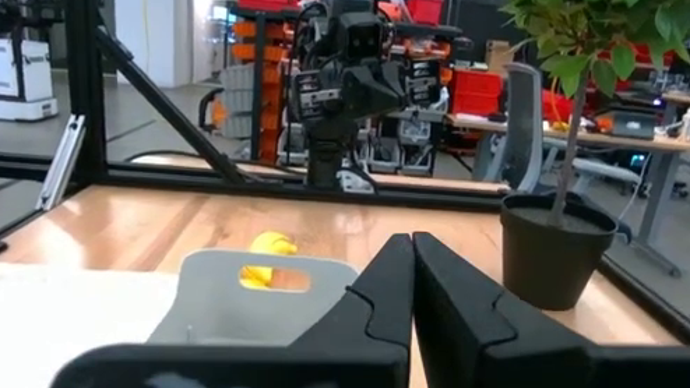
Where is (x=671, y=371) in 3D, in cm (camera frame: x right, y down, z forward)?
(2.5, 1.4, 3.3)

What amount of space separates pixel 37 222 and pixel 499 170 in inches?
71.99

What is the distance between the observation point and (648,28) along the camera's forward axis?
0.344 metres

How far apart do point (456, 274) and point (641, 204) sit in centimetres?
369.8

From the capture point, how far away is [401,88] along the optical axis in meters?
0.555

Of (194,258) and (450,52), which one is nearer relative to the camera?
(194,258)

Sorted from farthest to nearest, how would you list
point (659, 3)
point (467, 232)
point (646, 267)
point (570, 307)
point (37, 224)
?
point (646, 267) > point (467, 232) > point (37, 224) > point (570, 307) > point (659, 3)

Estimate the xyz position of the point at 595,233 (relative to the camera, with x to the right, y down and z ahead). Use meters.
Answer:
(0.257, 0.041, 0.451)

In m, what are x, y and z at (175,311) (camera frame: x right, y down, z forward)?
(-0.125, 0.087, 0.341)

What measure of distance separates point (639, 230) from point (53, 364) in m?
3.212

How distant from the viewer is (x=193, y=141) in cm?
71.2

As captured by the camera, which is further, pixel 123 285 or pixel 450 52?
pixel 450 52

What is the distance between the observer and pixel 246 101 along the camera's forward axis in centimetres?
281.3

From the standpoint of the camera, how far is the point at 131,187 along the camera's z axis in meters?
0.714

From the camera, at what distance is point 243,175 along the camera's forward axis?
0.738 meters

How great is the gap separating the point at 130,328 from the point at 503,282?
1.309 feet

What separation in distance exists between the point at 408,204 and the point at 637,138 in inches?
84.41

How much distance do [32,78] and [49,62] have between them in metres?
0.363

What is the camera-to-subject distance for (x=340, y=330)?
0.202 feet

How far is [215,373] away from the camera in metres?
0.035

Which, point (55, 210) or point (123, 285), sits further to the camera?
point (55, 210)

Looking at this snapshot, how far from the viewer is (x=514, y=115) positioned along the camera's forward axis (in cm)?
194.3

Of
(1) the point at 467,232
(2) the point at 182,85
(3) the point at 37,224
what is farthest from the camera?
(2) the point at 182,85
